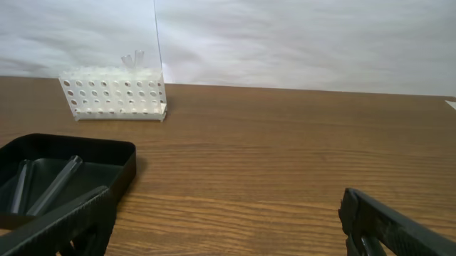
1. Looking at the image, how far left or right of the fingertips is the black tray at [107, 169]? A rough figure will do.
18 cm to the left
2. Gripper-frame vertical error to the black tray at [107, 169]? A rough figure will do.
14 cm down
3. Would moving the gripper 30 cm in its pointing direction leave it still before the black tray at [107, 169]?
no
